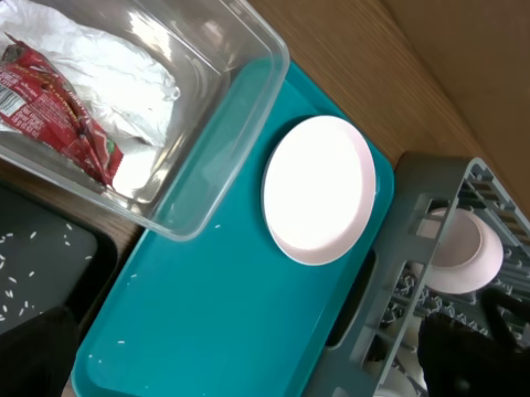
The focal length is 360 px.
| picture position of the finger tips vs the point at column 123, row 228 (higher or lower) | Lower. |
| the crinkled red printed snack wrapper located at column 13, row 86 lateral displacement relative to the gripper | 16.0 centimetres to the left. |
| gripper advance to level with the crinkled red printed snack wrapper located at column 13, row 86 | 17.9 centimetres. |
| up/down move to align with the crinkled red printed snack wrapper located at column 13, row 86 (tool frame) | 3.5 centimetres up. |
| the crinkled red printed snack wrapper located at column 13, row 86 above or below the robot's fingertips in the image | Above. |
